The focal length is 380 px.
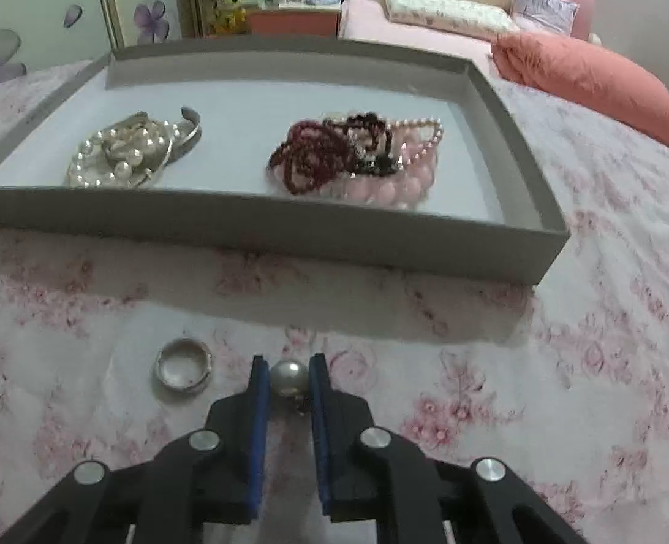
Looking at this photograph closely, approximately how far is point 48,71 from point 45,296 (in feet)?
1.383

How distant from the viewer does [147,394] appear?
118 millimetres

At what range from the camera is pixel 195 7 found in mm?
1711

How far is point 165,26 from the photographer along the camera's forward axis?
4.923 feet

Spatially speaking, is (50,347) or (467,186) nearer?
(50,347)

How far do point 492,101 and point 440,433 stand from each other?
214 millimetres

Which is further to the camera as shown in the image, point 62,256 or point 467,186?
point 467,186

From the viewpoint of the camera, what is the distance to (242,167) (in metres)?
0.198

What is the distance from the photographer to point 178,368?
0.126m

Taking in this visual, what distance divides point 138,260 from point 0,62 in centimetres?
114.9

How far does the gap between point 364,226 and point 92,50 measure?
1544 millimetres

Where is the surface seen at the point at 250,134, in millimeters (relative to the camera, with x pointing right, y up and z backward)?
(-51, 87, -221)

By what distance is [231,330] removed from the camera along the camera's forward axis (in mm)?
138

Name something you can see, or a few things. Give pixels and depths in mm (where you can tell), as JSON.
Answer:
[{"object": "grey tray", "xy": [265, 232], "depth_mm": 148}, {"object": "silver ring", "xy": [181, 369]}, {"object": "metal bangle", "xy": [189, 135]}]

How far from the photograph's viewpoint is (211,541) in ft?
0.294

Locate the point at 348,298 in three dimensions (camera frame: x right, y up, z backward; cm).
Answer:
(0.6, -1.1, -15.1)

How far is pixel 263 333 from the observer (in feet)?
0.453
